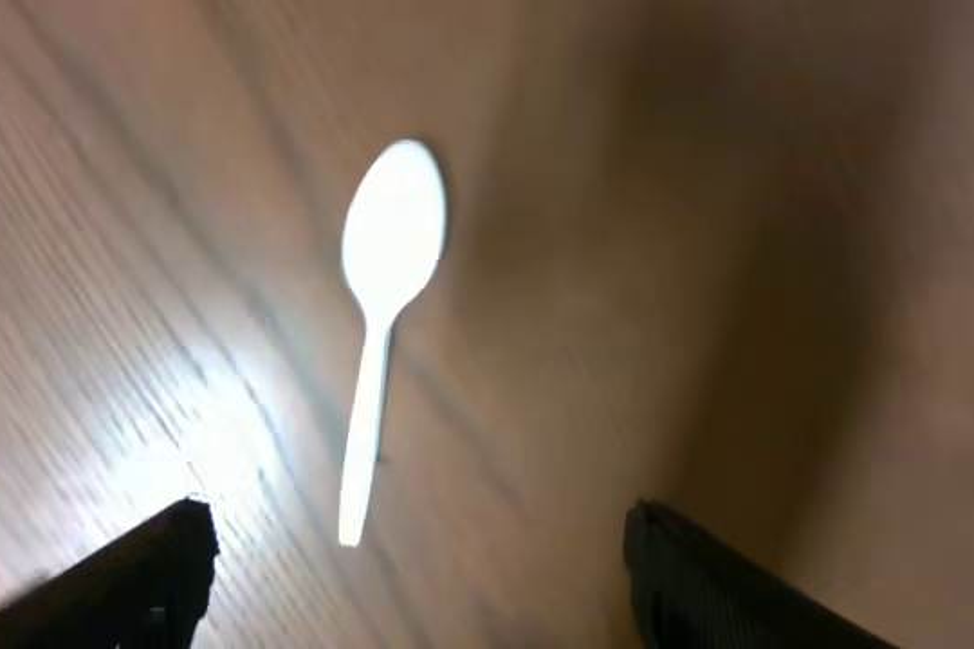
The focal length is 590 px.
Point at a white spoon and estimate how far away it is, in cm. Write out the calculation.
Location: (395, 219)
Endpoints: (359, 539), (404, 142)
Apparent size = sqrt((404 - 359)**2 + (539 - 142)**2) = 400 px
Real size ~ 17.3 cm
Depth = focal length * real size / apparent size = 590 * 17.3 / 400 = 25.5 cm
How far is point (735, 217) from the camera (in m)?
0.252
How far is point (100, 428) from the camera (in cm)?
25.2
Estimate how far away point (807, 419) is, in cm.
26.4
